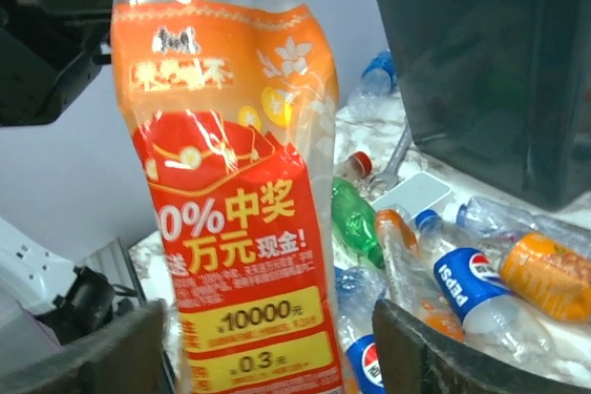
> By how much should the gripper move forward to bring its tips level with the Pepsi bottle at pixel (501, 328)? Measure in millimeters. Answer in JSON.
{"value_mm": 110}
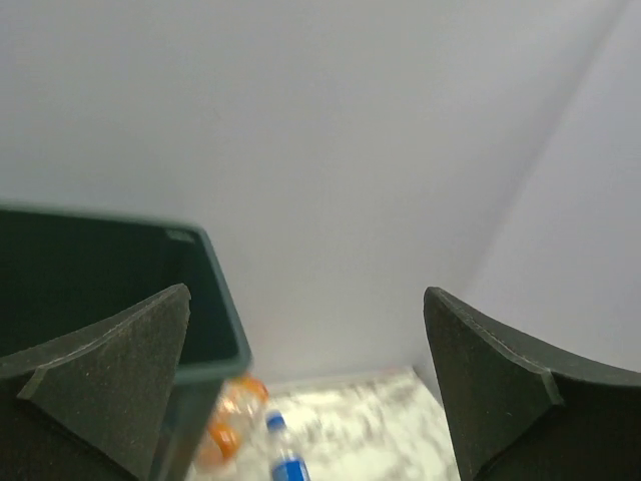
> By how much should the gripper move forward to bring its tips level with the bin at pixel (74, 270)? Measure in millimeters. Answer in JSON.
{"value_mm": 204}
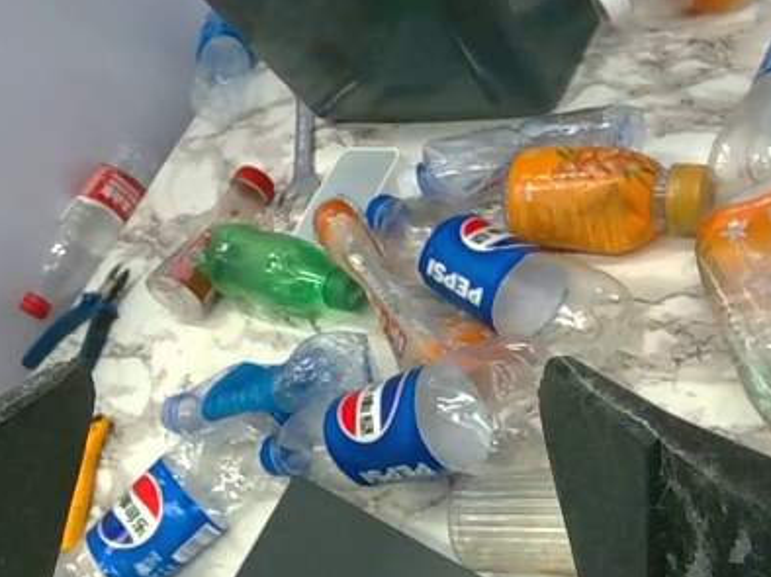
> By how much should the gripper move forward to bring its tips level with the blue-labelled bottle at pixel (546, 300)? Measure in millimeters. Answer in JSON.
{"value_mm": 184}
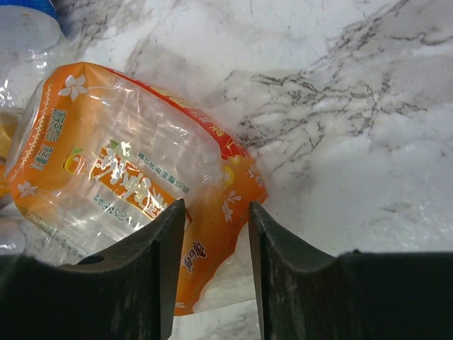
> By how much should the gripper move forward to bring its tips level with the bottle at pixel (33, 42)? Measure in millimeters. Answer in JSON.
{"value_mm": 103}
